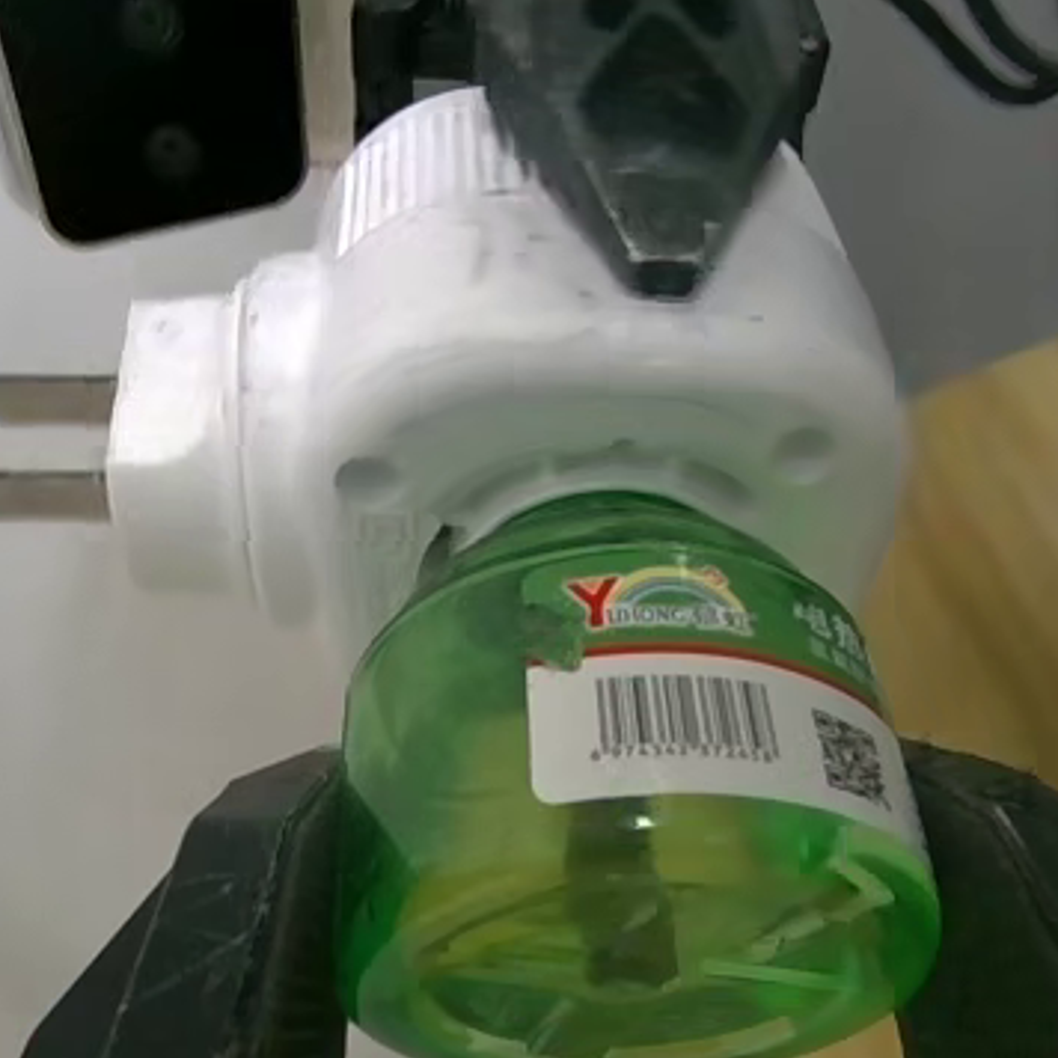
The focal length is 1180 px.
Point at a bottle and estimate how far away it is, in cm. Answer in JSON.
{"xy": [637, 863], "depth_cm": 6.9}
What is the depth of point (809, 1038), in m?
0.09
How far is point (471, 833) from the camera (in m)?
0.07
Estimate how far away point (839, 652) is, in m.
0.08
